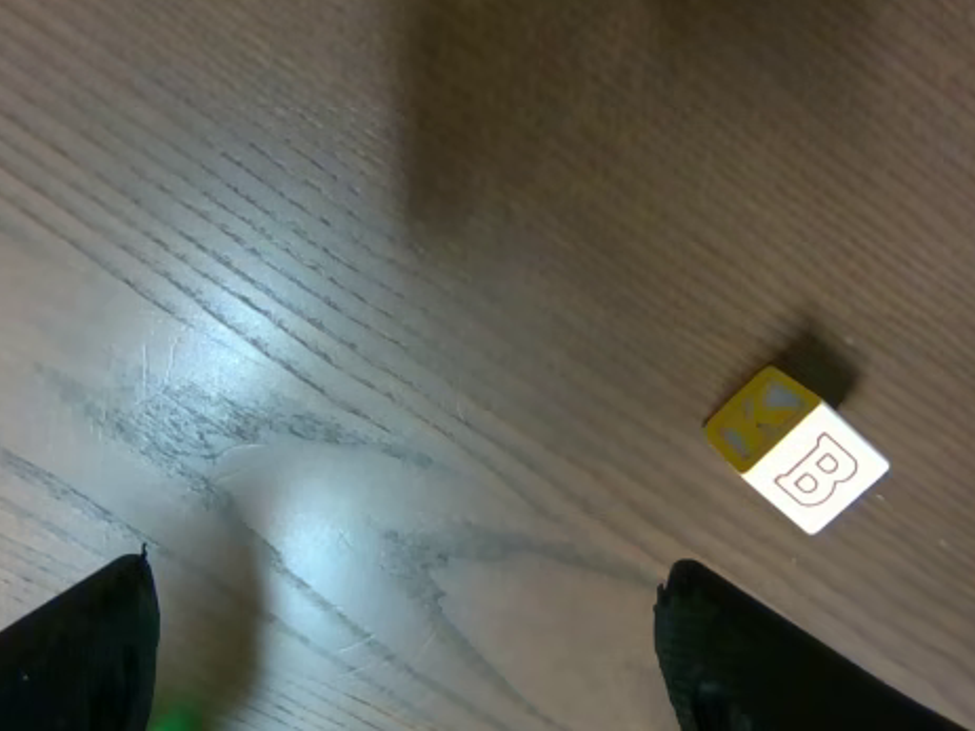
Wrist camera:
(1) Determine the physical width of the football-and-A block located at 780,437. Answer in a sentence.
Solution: The real width of the football-and-A block located at 780,437 is roughly 2.9 centimeters.
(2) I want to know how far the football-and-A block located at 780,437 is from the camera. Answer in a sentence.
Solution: The distance between the lens and the football-and-A block located at 780,437 is 18.5 centimeters.
